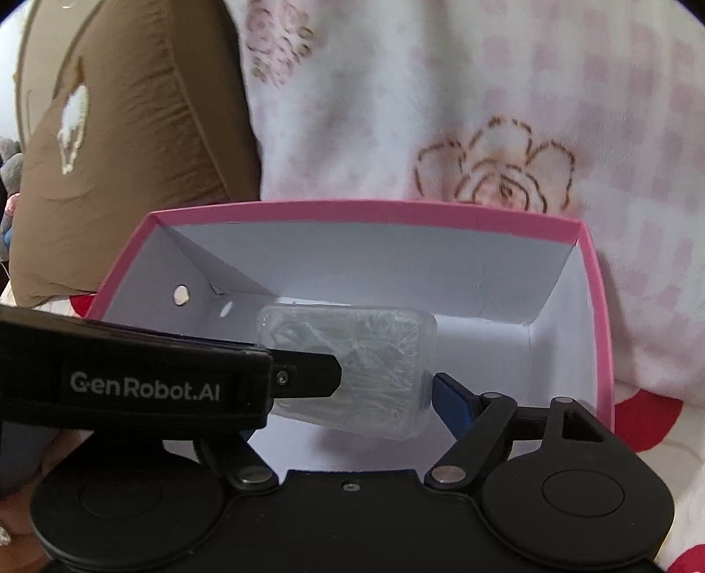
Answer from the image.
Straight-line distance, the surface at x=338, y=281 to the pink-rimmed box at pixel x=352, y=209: seven centimetres.
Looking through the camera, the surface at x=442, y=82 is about fourteen centimetres away.
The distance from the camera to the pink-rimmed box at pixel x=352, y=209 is seventeen centimetres.
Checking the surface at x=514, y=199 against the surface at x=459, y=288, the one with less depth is the surface at x=514, y=199.
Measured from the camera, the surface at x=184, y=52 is eighteen centimetres away.
